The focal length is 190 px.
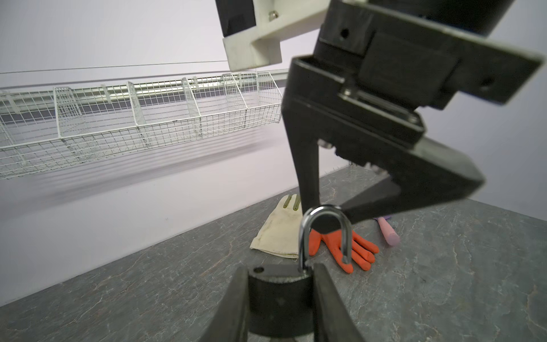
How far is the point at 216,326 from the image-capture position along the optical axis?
0.06m

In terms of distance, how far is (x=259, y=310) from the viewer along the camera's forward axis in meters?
0.09

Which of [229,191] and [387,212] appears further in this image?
[229,191]

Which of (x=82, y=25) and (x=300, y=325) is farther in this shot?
(x=82, y=25)

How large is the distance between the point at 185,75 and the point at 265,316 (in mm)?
562

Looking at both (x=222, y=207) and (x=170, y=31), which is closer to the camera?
(x=170, y=31)

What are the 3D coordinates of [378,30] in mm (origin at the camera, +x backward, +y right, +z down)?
(-62, 33, -42)

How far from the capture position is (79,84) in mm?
415

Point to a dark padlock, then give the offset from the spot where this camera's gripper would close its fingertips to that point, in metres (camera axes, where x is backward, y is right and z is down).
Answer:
[279,299], offset (0.007, 0.002, 0.005)

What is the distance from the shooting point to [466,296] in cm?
30.7

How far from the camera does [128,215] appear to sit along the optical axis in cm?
53.0

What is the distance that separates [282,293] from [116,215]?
613 millimetres

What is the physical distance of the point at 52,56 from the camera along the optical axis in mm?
389

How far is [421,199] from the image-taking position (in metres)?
0.07

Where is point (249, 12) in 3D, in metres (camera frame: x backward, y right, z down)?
(-0.110, -0.016, -0.083)

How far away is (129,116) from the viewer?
0.48 metres

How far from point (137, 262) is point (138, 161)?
24.5 cm

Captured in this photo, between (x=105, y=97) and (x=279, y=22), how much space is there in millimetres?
524
